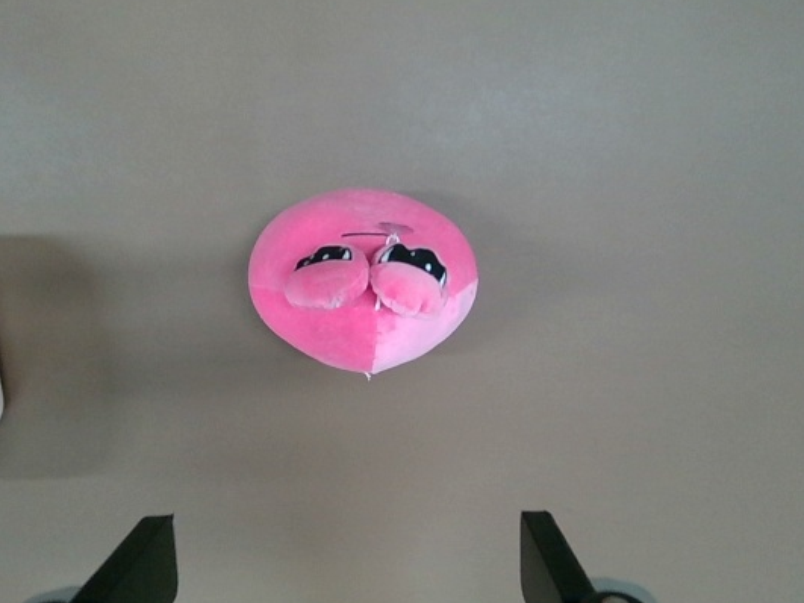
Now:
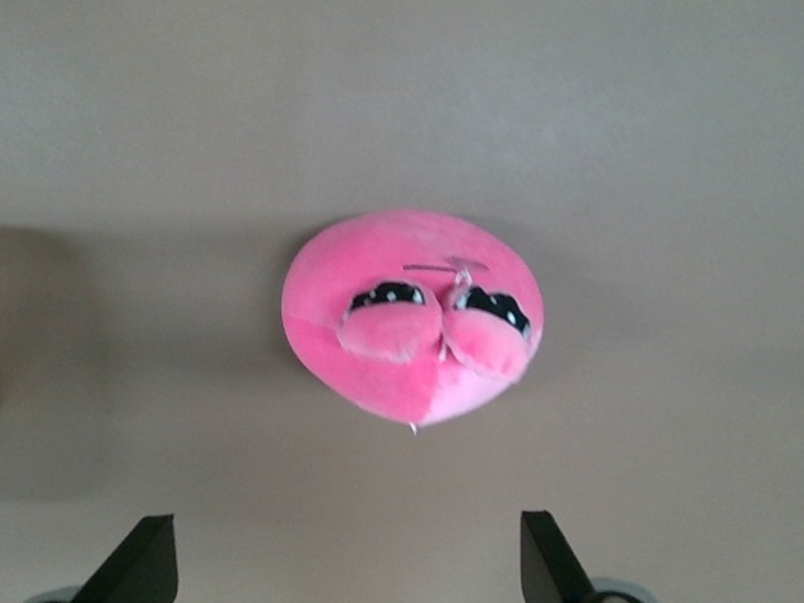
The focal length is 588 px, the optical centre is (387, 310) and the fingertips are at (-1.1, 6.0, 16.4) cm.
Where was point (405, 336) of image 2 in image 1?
[335, 285]
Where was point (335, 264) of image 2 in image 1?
[286, 238]
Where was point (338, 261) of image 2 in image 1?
[288, 235]
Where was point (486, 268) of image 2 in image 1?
[412, 230]
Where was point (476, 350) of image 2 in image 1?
[397, 295]
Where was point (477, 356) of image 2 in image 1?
[399, 300]
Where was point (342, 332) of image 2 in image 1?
[288, 290]
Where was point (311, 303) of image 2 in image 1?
[268, 274]
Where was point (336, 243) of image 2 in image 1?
[287, 221]
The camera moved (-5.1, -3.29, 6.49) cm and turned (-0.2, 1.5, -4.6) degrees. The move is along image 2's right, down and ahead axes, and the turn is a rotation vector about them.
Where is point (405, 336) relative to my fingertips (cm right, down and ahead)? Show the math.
Match in image 1: (335, 285)
Lens distortion: small
With the camera's turn undone = (335, 285) rotated by (0.2, -1.5, 4.6) degrees = (322, 278)
Disparity in x = 322 - 405 = -83 px
Pixels from centre = 322 - 387 = -65 px
Depth = (focal length * move right - pixels from centre * move ahead) / disparity = (588 * (-5.1) - (-65) * 6.49) / (-83) = (-2998.8 - (-421.85)) / (-83) = -2576.95 / (-83) = 31.0 cm
Right of the camera = (x - centre x) * depth / focal length = (405 - 387) * 31.0 / 588 = 0.9 cm
Down from the camera = (y - centre y) * depth / focal length = (336 - 310) * 31.0 / 588 = 1.4 cm
From the fingertips = (right, down, depth) - fingertips = (0.9, 1.4, 31.0) - (-1.1, 6.0, 16.4) = (2.0, -4.6, 14.6) cm
Between the fingers? no
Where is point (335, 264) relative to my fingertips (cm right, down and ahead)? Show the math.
Match in image 1: (286, 238)
Lens distortion: small
With the camera's turn undone = (286, 238) rotated by (0.2, -1.5, 4.6) degrees = (276, 227)
Disparity in x = 276 - 335 = -59 px
Pixels from centre = 276 - 387 = -111 px
Depth = (focal length * move right - pixels from centre * move ahead) / disparity = (588 * (-5.1) - (-111) * 6.49) / (-59) = (-2998.8 - (-720.39)) / (-59) = -2278.41 / (-59) = 38.6 cm
Right of the camera = (x - centre x) * depth / focal length = (335 - 387) * 38.6 / 588 = -3.4 cm
Down from the camera = (y - centre y) * depth / focal length = (264 - 310) * 38.6 / 588 = -3.0 cm
From the fingertips = (right, down, depth) - fingertips = (-3.4, -3.0, 38.6) - (-1.1, 6.0, 16.4) = (-2.3, -9.0, 22.2) cm
Between the fingers? no
